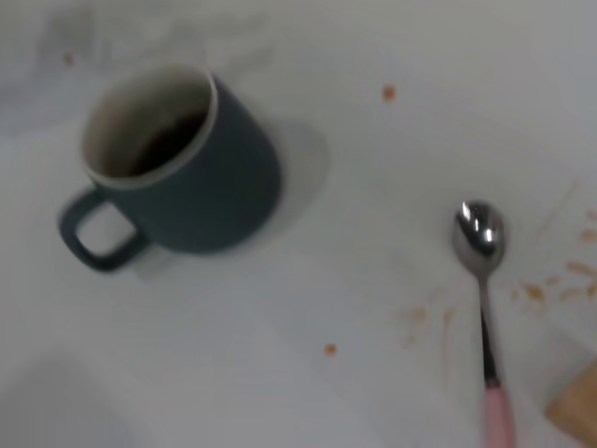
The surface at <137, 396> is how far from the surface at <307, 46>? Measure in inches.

9.9 in

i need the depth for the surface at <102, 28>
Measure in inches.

18.8 in

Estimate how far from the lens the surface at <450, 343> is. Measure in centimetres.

27.2 cm

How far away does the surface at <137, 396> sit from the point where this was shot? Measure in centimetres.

31.1 cm

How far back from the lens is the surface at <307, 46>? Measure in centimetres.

39.4 cm

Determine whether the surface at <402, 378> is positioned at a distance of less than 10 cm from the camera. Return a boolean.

false

